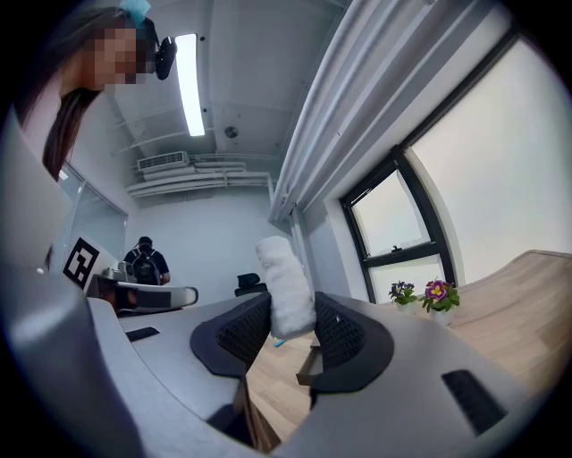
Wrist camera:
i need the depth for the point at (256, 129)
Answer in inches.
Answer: approximately 77.3 in
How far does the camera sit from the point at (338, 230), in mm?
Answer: approximately 1564 mm
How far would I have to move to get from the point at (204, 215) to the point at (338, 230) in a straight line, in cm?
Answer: approximately 227.9 cm
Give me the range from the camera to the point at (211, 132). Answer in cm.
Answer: approximately 185.4 cm
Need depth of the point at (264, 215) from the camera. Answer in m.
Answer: approximately 2.540 m
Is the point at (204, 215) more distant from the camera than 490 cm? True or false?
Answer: false
